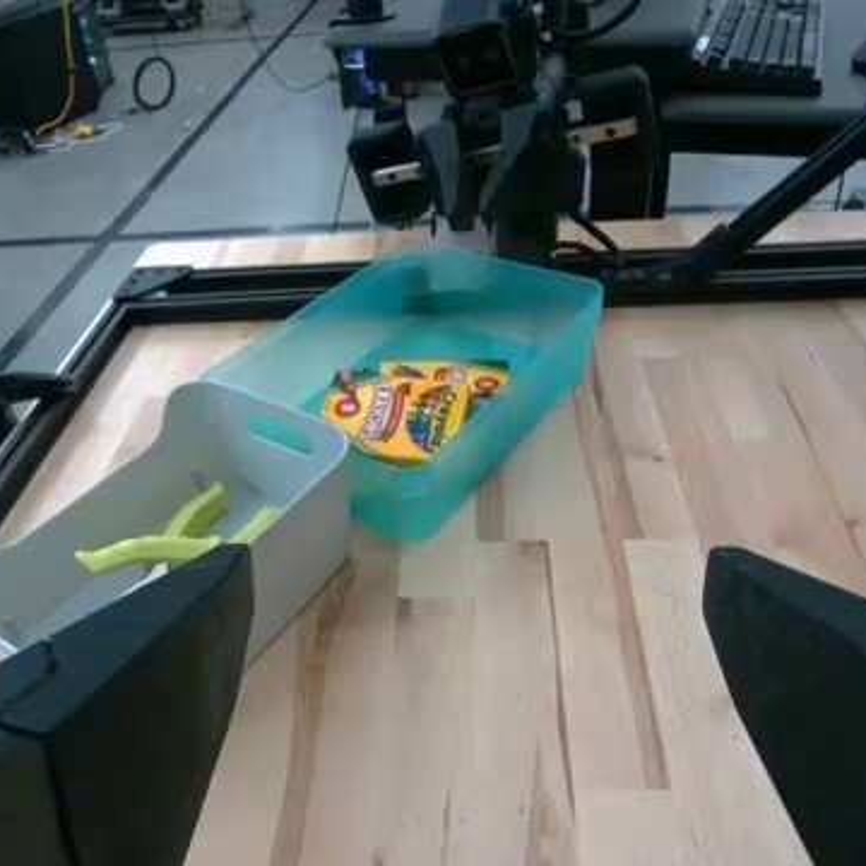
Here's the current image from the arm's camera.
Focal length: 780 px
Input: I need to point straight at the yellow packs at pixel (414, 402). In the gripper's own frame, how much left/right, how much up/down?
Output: The gripper should go 0.007 metres to the left and 0.109 metres down.
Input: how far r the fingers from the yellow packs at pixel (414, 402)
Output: Distance is 0.449 metres.
